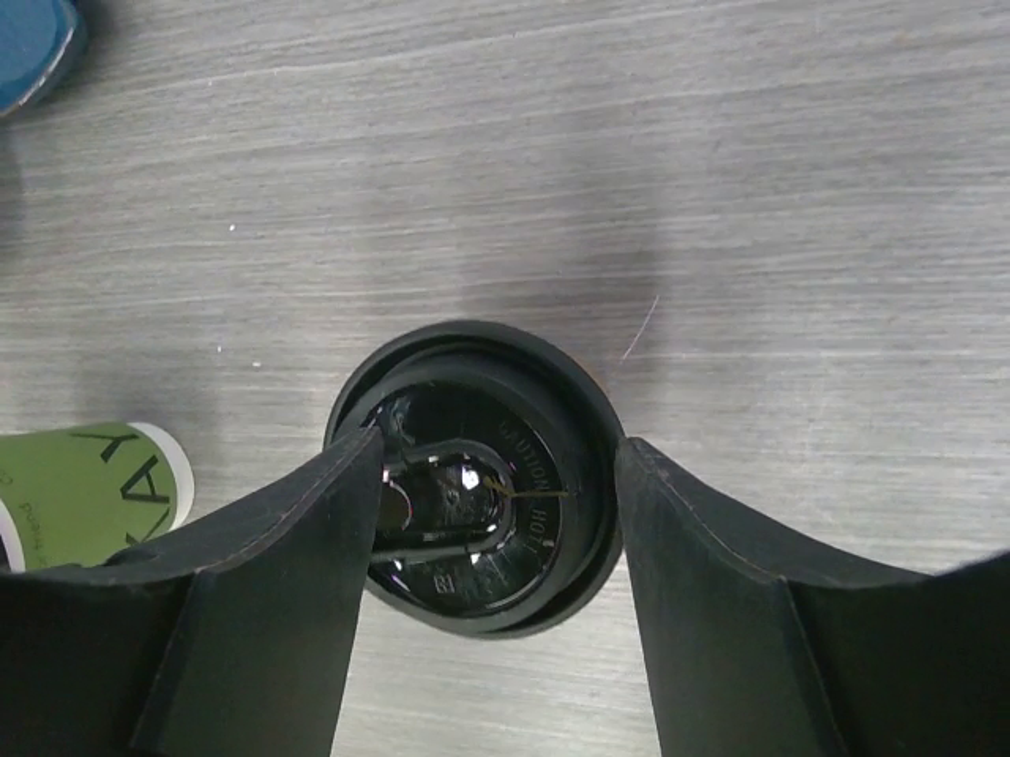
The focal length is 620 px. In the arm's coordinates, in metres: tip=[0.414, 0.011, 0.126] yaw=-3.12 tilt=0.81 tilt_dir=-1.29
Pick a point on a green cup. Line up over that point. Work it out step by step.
Green cup: pixel (89, 492)
Going straight down, the gripper lands at: (499, 449)
Gap right in the picture ≈ -0.187 m
Gap up in the picture ≈ -0.040 m
Picture right, in the arm's axes = (cos(yaw), sin(yaw)) = (cos(-3.12), sin(-3.12)) = (-1.000, -0.022)
Picture up, in the arm's axes = (-sin(yaw), cos(yaw)) = (0.022, -1.000)
Move = gap right * picture right + gap up * picture up = -0.187 * (-1.000, -0.022) + (-0.040) * (0.022, -1.000) = (0.186, 0.044) m
New position = tip + move = (0.414, 0.011) + (0.186, 0.044) = (0.600, 0.055) m
Distance to move = sqrt(0.186^2 + 0.044^2) = 0.191 m
Lined up to begin with (within 0.02 m)? 0.191 >= 0.02, so no
